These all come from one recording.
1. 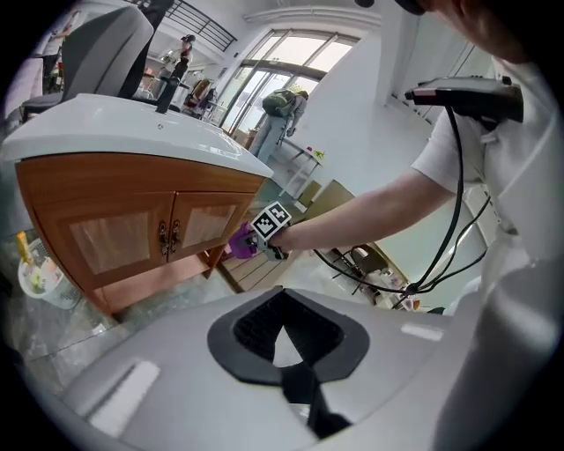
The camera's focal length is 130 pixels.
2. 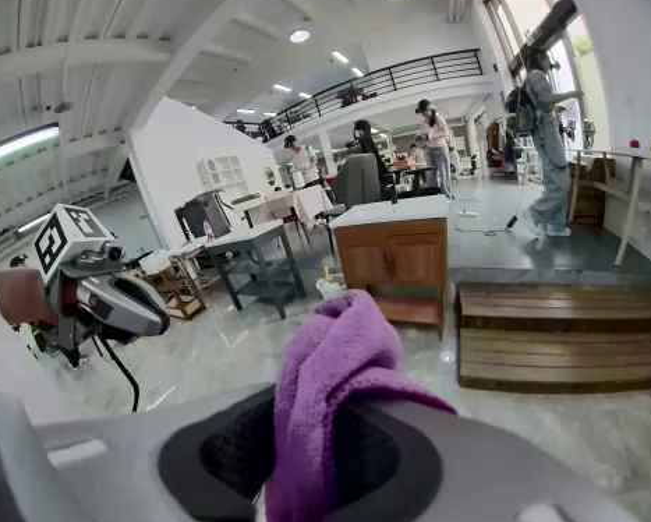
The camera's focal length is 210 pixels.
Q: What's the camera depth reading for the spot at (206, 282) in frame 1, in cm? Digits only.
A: 77
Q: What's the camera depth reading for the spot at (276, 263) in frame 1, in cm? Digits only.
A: 117
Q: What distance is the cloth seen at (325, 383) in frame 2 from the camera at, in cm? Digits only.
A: 7
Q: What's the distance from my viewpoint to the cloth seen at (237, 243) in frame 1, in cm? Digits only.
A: 43
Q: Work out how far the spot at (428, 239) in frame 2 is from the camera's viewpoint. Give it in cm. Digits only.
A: 99
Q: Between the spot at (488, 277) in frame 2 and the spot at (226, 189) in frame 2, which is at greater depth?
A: spot at (226, 189) in frame 2
